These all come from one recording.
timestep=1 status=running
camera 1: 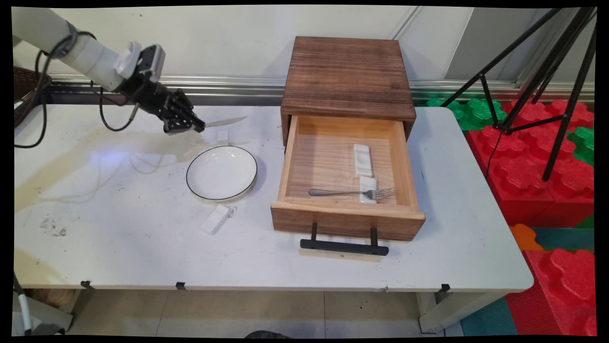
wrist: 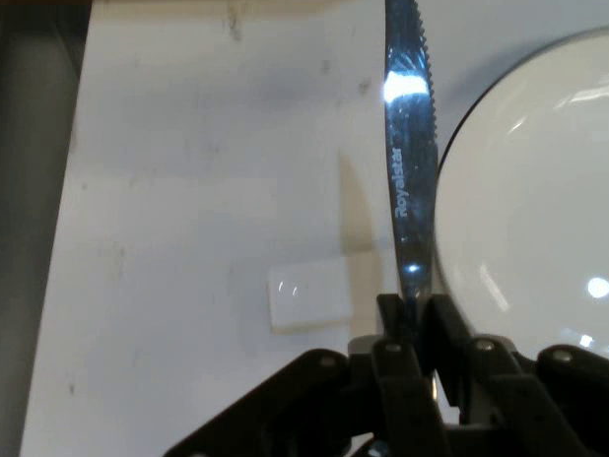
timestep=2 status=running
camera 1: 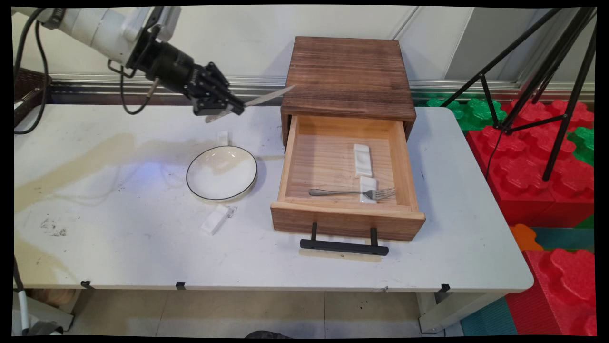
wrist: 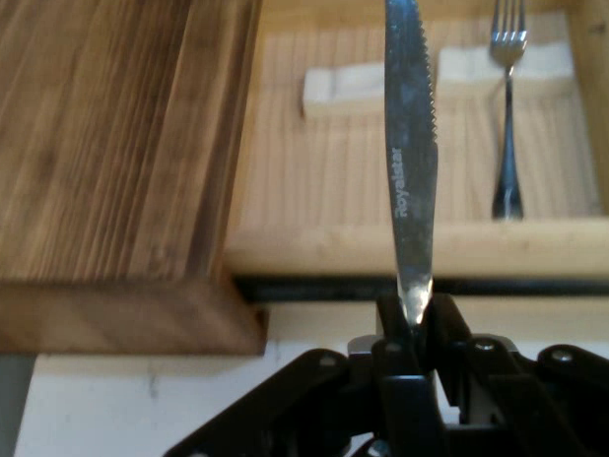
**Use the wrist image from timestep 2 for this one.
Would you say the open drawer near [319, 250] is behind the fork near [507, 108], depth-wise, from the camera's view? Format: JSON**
{"answer": false}

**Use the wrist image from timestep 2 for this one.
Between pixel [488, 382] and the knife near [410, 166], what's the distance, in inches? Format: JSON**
{"answer_in": 2.8}

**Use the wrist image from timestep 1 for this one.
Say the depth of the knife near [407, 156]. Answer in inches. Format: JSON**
{"answer_in": 6.7}

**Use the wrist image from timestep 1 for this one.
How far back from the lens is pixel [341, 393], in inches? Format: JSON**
{"answer_in": 5.1}

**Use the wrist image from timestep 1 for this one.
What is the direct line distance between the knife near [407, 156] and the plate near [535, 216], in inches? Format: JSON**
{"answer_in": 6.0}

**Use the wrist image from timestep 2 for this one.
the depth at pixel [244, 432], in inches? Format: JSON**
{"answer_in": 4.2}

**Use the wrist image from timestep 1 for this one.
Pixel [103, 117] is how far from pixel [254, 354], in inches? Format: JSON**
{"answer_in": 7.1}

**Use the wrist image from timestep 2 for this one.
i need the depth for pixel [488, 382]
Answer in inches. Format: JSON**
{"answer_in": 4.5}

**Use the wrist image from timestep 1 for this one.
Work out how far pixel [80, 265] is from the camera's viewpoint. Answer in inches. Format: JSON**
{"answer_in": 13.7}

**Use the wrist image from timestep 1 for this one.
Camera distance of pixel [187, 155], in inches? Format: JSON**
{"answer_in": 14.0}

